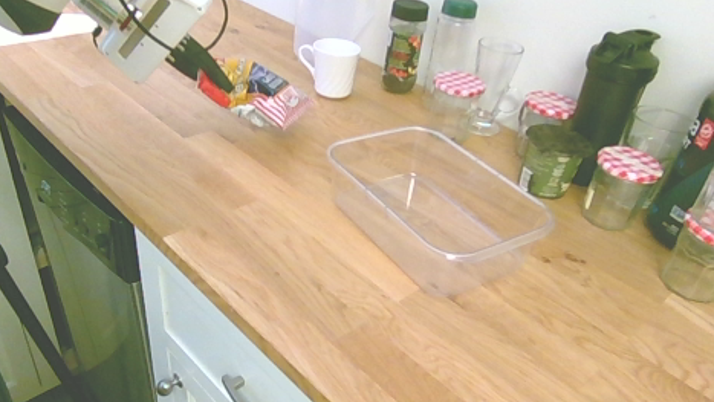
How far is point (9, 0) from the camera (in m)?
0.63
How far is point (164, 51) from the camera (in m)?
0.84
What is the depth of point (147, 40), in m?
0.83
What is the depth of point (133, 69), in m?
0.88
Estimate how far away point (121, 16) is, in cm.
79.1
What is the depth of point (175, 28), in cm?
80.1
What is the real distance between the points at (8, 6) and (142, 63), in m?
0.24
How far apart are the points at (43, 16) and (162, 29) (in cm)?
16.9
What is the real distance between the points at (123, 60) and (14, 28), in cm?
20.5
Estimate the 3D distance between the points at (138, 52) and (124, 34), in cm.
3.1
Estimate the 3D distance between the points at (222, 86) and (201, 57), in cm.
5.0
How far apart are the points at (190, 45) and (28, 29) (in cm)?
22.0
